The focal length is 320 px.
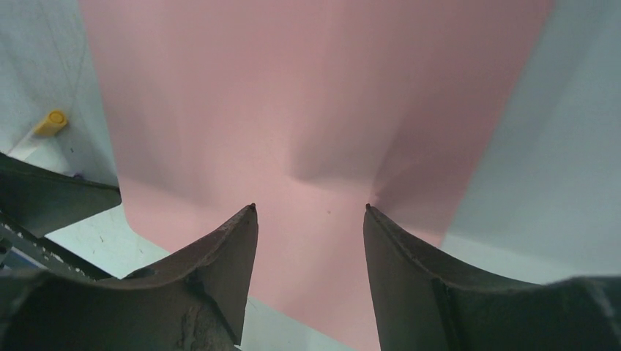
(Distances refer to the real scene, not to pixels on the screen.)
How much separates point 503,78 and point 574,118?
0.085 feet

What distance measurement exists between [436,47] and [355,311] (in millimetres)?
152

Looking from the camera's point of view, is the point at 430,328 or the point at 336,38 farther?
the point at 336,38

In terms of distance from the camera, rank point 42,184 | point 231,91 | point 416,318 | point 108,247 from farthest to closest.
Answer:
point 108,247
point 42,184
point 231,91
point 416,318

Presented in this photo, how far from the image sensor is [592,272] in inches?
4.84

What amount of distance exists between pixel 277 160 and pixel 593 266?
14.1cm

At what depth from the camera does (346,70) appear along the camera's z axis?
0.127 m

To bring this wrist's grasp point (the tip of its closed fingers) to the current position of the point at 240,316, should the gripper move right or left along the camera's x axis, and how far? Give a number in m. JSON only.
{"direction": "left", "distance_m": 0.025}

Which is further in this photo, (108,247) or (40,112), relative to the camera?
(108,247)

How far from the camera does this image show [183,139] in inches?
7.39

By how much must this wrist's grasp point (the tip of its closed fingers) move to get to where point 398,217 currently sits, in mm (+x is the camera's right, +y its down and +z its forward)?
(42, 3, -1)

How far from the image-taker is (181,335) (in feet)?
0.207

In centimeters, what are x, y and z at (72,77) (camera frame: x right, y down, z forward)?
(-16.1, -6.5, 20.8)

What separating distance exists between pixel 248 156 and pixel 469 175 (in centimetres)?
10.8

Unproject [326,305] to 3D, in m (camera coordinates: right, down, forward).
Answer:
(0.008, 0.083, 0.200)

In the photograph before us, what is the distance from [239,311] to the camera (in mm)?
112

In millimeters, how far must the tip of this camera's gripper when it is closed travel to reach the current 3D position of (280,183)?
29

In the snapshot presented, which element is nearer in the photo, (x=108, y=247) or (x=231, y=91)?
(x=231, y=91)

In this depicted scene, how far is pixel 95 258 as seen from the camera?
1.115ft

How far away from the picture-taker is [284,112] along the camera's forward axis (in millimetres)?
149

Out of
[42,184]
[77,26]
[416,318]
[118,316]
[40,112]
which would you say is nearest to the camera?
[118,316]

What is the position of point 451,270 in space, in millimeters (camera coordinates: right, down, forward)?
(33, 23, 74)

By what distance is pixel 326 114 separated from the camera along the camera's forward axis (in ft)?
0.459

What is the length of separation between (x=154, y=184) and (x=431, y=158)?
0.186 meters

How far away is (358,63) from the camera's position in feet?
0.406

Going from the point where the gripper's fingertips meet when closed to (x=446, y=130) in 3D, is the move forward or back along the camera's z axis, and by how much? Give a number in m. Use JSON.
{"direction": "back", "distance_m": 0.028}

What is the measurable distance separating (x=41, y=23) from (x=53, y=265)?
34.3 centimetres
